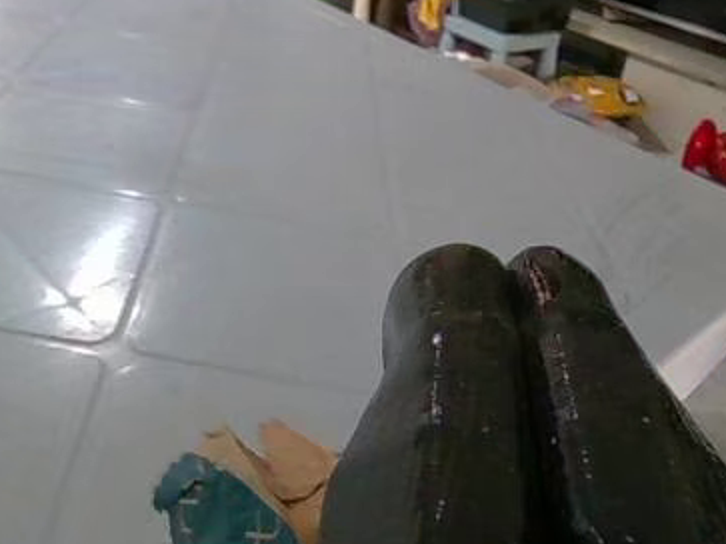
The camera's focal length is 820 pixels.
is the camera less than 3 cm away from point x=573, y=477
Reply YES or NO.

NO

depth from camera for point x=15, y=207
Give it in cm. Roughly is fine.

Roughly 41 cm.

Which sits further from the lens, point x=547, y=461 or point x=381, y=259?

Looks like point x=381, y=259.

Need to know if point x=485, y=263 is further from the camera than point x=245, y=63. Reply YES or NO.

NO

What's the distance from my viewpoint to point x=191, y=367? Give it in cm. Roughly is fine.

Its depth is about 33 cm.

